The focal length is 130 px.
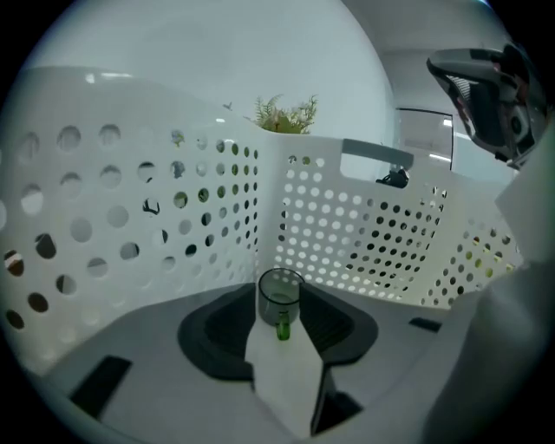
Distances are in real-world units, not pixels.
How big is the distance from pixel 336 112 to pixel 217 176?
67.5 centimetres

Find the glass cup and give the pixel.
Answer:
(279, 305)

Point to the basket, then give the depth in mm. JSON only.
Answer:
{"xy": [365, 228], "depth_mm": 134}

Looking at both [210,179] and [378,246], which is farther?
[378,246]

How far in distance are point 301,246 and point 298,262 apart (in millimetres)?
24

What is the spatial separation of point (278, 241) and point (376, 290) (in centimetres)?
15.1

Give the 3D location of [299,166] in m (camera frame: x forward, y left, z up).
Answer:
(0.135, -0.022, 0.060)

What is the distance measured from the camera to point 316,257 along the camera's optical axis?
156mm

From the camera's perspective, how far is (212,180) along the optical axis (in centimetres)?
7.9

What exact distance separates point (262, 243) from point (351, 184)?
0.127 metres

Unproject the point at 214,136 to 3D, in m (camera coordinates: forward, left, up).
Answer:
(0.071, 0.042, 0.055)

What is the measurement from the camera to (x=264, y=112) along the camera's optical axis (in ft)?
0.712

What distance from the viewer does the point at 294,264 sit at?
0.558 feet

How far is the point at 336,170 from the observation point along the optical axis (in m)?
0.124

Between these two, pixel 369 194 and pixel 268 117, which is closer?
pixel 369 194

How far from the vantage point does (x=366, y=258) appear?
136 millimetres

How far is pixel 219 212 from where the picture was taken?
0.091 meters

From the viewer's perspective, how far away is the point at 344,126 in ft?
1.761

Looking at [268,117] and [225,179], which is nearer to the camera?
[225,179]
